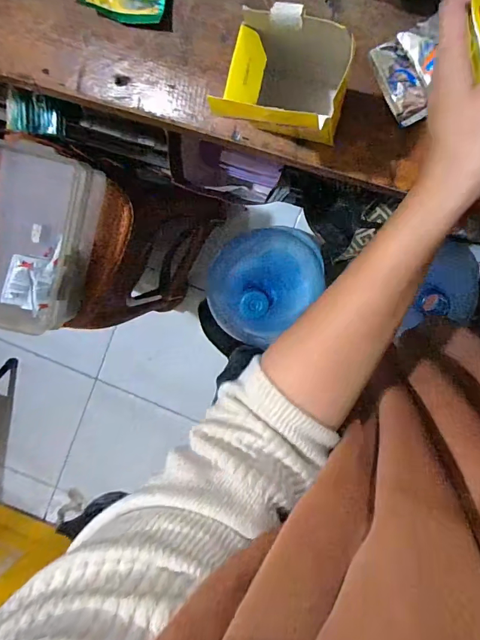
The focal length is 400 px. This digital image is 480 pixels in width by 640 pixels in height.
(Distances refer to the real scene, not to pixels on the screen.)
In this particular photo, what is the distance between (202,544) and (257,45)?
0.269 meters

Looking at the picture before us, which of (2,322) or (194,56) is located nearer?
(194,56)

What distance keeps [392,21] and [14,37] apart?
285 millimetres

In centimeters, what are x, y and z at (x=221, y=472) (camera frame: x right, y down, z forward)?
(-0.6, 8.6, 26.2)

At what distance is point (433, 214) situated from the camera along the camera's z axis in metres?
0.207

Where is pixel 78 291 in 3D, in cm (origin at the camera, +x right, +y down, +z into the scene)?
(-25.6, -5.9, 72.3)

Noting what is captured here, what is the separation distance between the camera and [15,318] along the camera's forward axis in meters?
0.804

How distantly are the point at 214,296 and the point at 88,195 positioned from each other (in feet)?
1.215

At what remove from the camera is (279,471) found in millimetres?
279

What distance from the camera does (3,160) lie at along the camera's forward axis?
709 millimetres

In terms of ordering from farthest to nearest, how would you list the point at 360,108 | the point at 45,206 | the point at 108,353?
the point at 108,353 > the point at 45,206 > the point at 360,108

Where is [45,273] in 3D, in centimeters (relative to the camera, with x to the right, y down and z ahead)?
(-29.2, -8.4, 68.3)

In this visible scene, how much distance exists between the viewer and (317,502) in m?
0.246

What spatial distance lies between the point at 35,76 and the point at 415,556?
0.398 m

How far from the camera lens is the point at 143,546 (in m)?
0.227

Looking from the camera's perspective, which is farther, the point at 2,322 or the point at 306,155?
the point at 2,322

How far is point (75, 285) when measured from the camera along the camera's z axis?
0.710m

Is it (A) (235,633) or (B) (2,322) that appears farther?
(B) (2,322)

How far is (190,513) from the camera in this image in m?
0.246

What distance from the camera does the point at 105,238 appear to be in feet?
2.336

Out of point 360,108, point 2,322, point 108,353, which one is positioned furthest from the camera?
point 108,353

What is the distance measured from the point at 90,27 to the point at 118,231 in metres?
0.440

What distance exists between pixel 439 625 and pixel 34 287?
0.683 m
